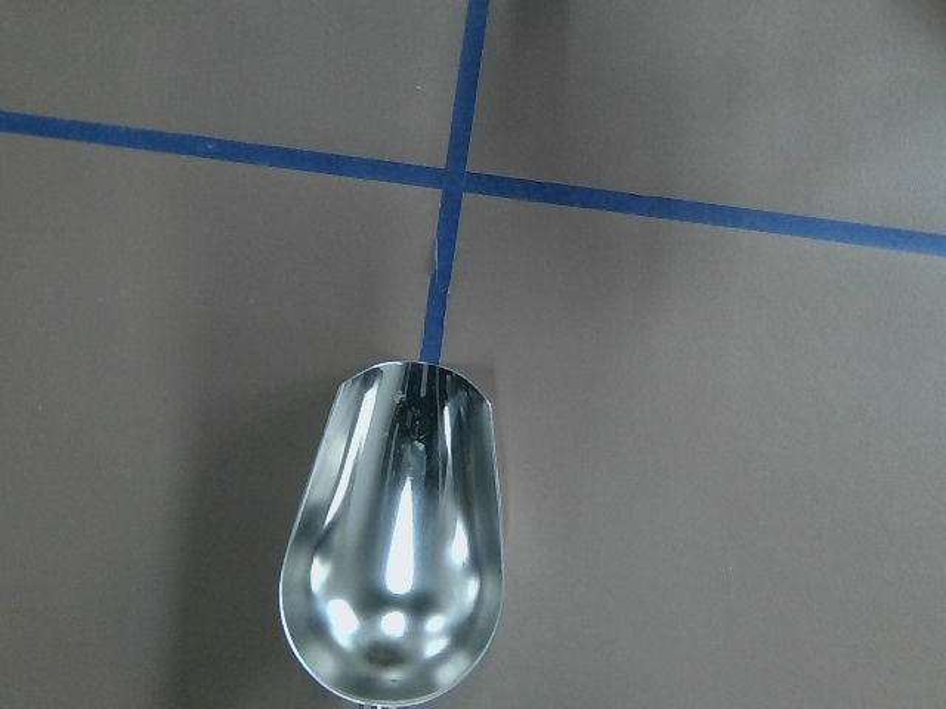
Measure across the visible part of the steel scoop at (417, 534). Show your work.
True span: about 9.6 cm
Endpoints: (290, 534), (501, 534)
Span in the image = 501 - 290 = 211 px
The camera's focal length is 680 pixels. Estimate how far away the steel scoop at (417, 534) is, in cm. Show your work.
Depth = focal length * true span / span in the image = 680 * 9.6 / 211 = 30.9 cm
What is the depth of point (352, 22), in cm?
32.6
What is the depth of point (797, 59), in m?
0.327
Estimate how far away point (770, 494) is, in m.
0.334
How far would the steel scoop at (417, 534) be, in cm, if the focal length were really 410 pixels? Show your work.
Depth = focal length * true span / span in the image = 410 * 9.6 / 211 = 18.7 cm
